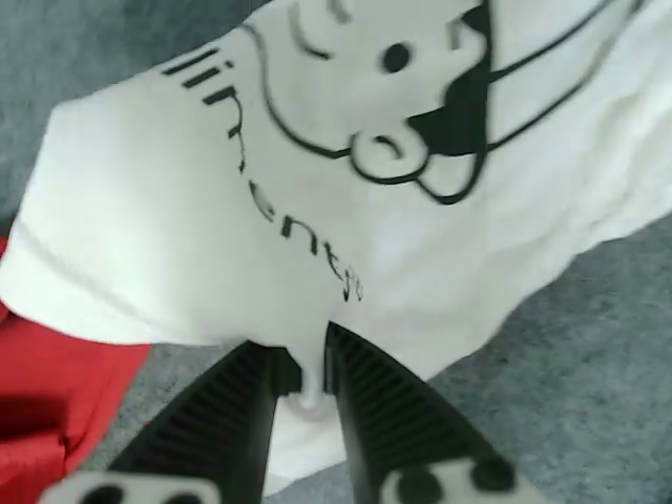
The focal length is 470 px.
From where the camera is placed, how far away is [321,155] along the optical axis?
15.5cm

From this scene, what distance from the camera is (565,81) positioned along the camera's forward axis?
0.153 metres

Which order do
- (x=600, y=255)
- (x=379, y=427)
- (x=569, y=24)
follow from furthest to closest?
(x=600, y=255)
(x=569, y=24)
(x=379, y=427)

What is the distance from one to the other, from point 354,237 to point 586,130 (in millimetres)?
85

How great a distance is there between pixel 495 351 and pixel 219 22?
0.170m

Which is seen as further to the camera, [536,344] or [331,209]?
[536,344]

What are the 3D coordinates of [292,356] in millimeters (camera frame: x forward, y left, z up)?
(126, 11, -27)

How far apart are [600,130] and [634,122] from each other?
11mm

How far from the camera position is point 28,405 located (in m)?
0.195

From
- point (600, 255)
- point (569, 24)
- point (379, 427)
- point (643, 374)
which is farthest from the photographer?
point (643, 374)

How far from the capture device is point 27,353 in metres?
0.184

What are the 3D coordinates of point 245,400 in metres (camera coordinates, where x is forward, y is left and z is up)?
(0.101, 0.019, -0.031)

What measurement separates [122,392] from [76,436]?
0.102 ft

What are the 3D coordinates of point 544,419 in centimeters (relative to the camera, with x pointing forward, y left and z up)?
(22.6, -10.0, -7.9)

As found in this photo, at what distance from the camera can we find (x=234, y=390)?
0.337ft

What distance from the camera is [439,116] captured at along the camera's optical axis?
15.6cm

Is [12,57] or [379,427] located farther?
[12,57]

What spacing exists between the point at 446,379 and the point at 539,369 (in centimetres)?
4.1

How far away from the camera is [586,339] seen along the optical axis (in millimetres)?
208

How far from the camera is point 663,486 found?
0.806 feet

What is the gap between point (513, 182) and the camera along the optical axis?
0.544ft

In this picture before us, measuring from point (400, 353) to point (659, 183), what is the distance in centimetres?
10.6
